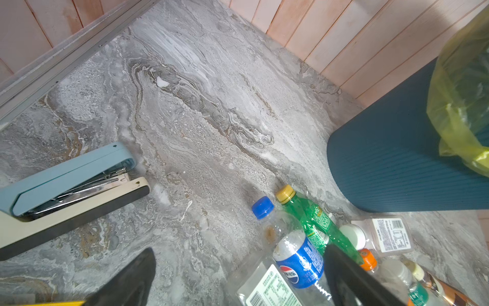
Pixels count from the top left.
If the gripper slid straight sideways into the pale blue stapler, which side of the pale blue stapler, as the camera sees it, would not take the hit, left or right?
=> left
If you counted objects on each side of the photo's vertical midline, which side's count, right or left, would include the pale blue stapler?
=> left
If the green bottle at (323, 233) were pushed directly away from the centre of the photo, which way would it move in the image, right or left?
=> right
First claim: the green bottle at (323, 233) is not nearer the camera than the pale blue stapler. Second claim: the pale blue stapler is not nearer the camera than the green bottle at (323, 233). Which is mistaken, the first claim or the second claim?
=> the second claim
